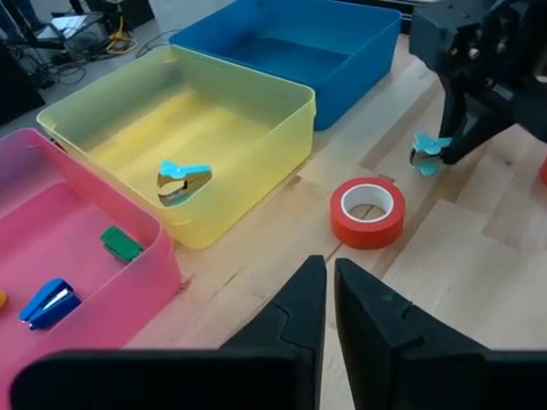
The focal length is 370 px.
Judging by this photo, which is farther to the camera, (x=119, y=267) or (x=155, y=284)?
(x=119, y=267)

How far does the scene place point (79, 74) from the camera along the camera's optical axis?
272.7cm

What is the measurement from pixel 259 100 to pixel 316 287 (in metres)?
0.367

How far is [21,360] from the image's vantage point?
0.709ft

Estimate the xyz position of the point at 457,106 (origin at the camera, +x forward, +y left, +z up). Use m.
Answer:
(0.304, -0.156, 0.084)

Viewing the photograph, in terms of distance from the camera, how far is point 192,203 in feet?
0.971

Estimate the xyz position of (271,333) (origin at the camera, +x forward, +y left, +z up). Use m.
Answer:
(0.063, 0.000, -0.022)

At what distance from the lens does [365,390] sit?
7.3 centimetres

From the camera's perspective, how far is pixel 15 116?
243.0 centimetres

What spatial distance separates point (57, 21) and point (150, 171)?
3369 millimetres

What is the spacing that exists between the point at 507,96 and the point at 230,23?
43.1cm

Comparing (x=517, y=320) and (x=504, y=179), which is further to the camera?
(x=504, y=179)

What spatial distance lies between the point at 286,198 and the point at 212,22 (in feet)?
1.084

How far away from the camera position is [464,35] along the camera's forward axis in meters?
0.231

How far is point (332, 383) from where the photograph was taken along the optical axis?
0.778 ft

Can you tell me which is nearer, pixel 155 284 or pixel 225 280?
pixel 155 284

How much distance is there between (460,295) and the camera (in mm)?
260

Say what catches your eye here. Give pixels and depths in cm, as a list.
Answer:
- stapler remover (427, 150): 32.3 cm
